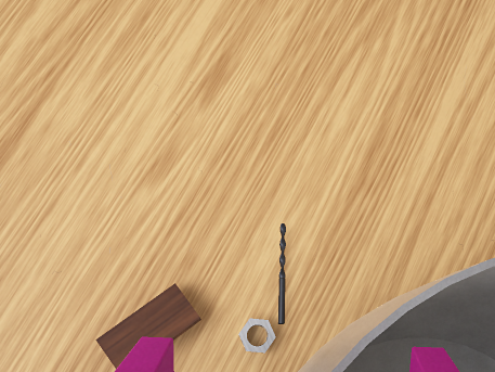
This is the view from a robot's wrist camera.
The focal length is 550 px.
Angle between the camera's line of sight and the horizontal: 73°
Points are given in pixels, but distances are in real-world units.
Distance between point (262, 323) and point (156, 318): 6.2 centimeters
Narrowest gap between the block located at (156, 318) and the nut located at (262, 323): 2.4 centimeters
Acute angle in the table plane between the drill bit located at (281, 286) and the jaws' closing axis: 89°
